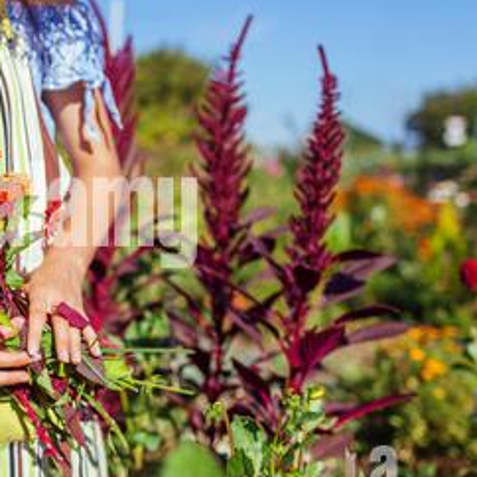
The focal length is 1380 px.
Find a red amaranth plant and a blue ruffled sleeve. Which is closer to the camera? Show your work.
Red amaranth plant: at (296, 269), depth ≈ 193.8 cm
Blue ruffled sleeve: at (77, 60), depth ≈ 169.8 cm
Comparison: 169.8 < 193.8
Closer to the camera: blue ruffled sleeve
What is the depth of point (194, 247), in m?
2.085
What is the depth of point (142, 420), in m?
2.250
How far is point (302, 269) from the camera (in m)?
1.932
